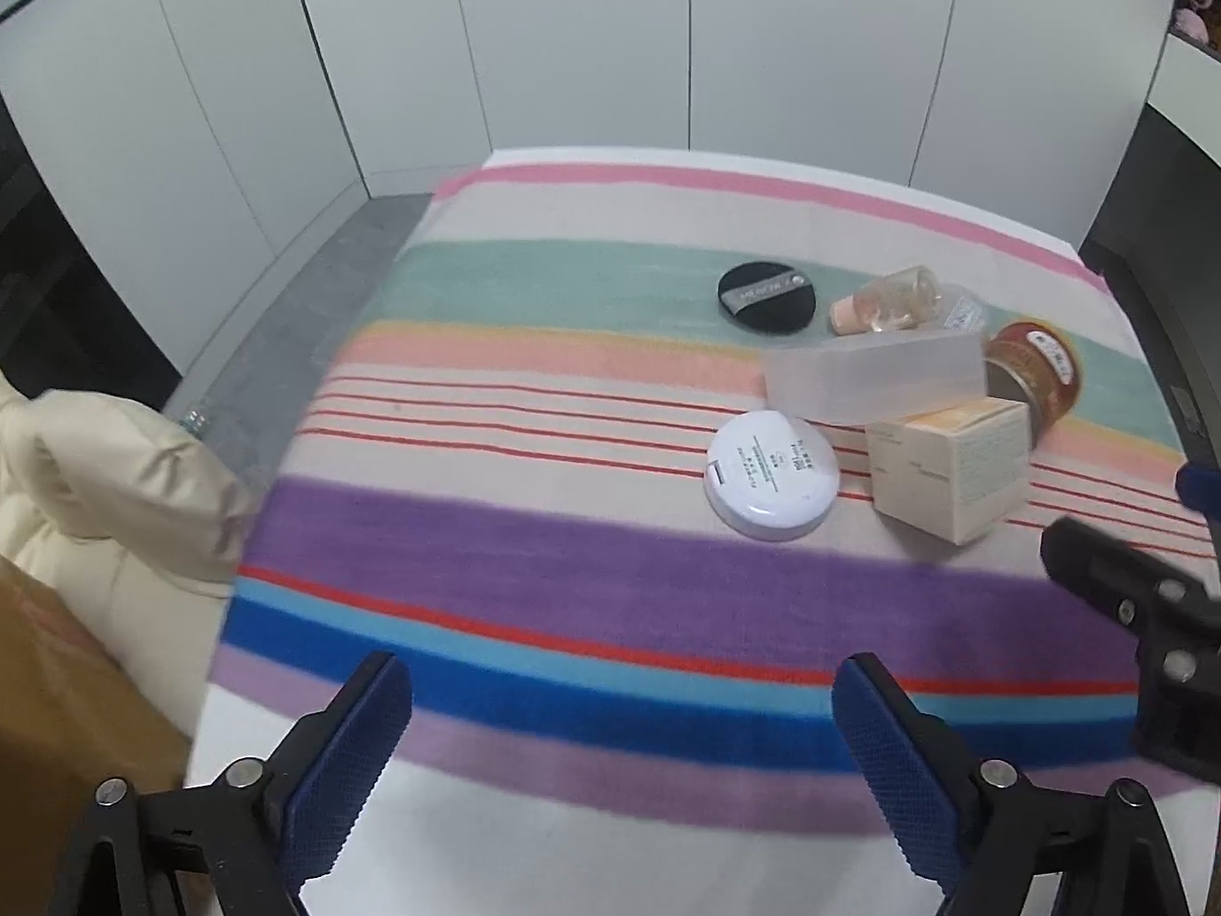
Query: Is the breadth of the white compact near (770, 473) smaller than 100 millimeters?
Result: Yes.
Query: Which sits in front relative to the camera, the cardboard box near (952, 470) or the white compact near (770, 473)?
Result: The cardboard box.
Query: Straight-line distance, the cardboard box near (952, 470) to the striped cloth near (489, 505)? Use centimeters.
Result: 18.3 centimeters.
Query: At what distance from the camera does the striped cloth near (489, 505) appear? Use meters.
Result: 0.229 meters.
